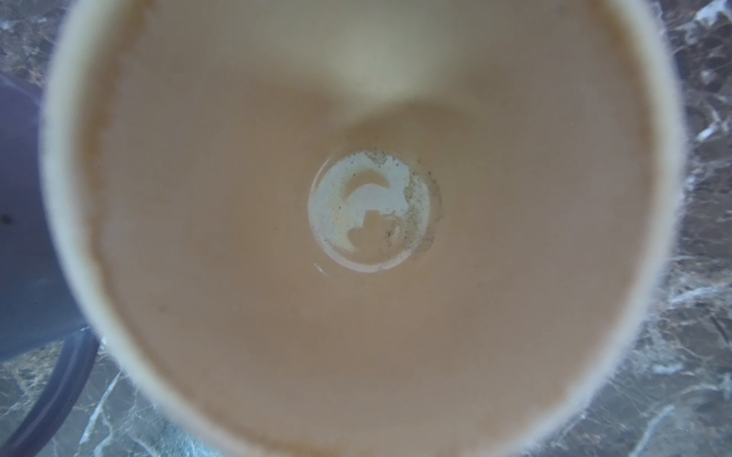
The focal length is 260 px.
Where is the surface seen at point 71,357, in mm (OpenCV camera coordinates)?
(-118, 49, 104)

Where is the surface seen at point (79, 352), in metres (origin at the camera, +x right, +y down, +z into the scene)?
(-0.116, 0.047, 0.105)

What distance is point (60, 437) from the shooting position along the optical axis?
141 millimetres

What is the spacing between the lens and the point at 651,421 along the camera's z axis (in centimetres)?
13.4

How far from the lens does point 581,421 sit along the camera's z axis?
0.443 feet

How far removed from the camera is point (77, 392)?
0.334 feet

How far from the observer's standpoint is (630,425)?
0.135 meters

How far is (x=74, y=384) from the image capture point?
0.333 ft

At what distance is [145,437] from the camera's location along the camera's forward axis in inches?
5.49

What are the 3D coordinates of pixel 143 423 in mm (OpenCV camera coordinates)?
(-120, 100, 139)

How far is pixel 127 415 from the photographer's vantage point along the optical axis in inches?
5.49

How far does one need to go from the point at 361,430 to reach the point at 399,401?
1.1 centimetres

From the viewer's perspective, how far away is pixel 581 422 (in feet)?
0.443
